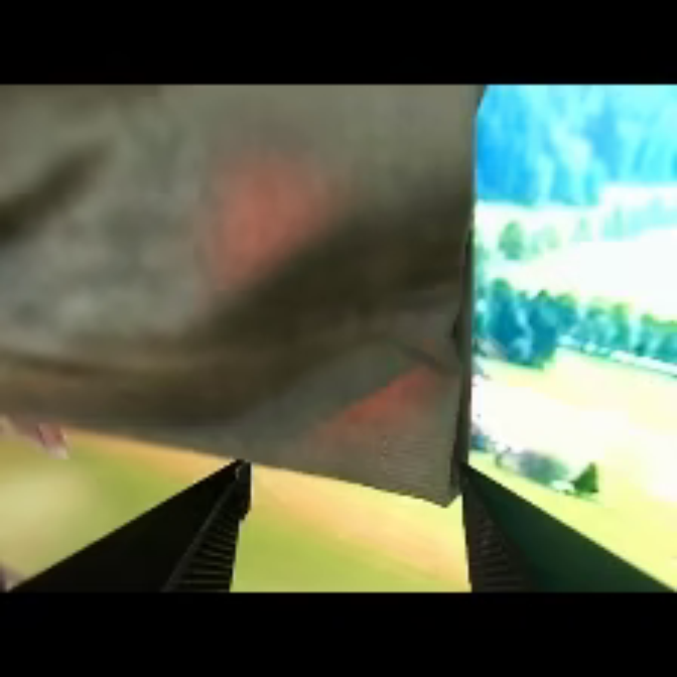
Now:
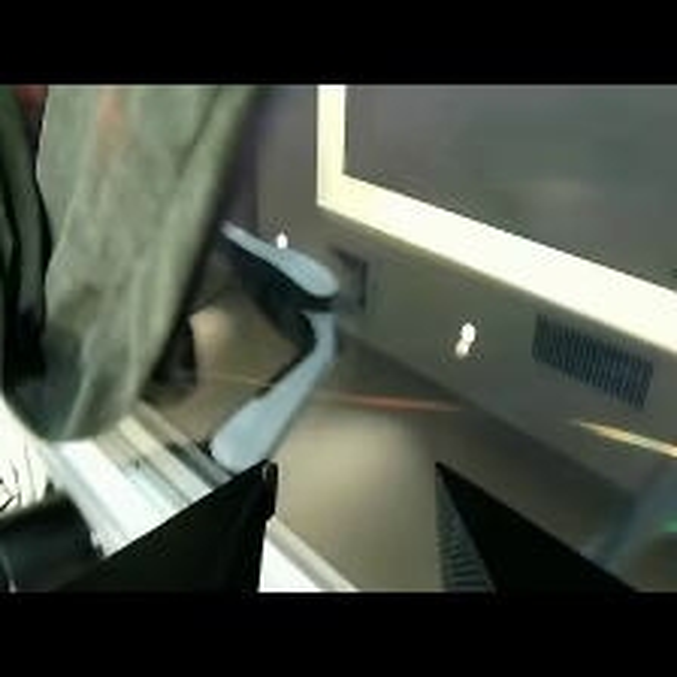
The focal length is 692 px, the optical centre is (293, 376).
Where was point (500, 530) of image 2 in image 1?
on the gripper
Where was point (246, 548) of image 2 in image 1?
on the gripper
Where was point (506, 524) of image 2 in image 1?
on the gripper
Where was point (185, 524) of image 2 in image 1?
on the gripper
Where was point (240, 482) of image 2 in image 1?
on the gripper
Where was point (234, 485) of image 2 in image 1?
on the gripper
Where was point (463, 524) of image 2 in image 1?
on the gripper
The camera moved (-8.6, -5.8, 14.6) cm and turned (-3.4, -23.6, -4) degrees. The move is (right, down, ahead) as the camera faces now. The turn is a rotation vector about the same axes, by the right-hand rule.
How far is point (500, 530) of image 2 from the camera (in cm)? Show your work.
Same point in image 1: it moves with the camera, so can't triangulate
Depth by eye ≈ 12.5 cm
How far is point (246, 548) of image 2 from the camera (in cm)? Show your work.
Same point in image 1: it moves with the camera, so can't triangulate
Depth by eye ≈ 13.9 cm
